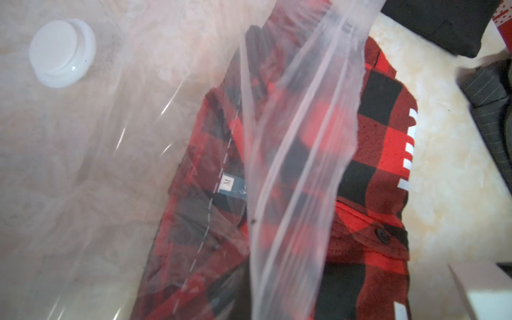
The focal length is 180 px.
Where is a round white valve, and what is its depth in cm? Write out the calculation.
Location: (63, 44)
Opposite edges: (51, 22), (76, 81)
Size in the image = √((76 - 51)² + (81 - 22)²) = 64 px
True size ≈ 5.7 cm
Depth = focal length × true size / size in the image = 180 × 5.7 / 64 = 16.0 cm
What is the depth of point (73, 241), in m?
0.137
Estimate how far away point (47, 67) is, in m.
0.153
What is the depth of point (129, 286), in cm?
13.9
